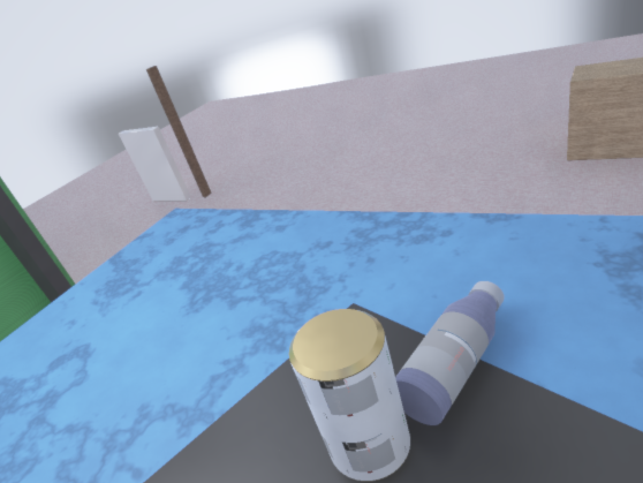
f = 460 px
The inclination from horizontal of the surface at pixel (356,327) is 0 degrees.
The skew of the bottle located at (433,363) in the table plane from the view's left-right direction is 51 degrees.
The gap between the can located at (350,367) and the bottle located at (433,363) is 5 mm.
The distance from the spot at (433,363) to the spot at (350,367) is 109 mm.
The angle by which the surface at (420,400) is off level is 90 degrees.
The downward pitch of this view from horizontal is 30 degrees.
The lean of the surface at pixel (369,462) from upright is 0 degrees.
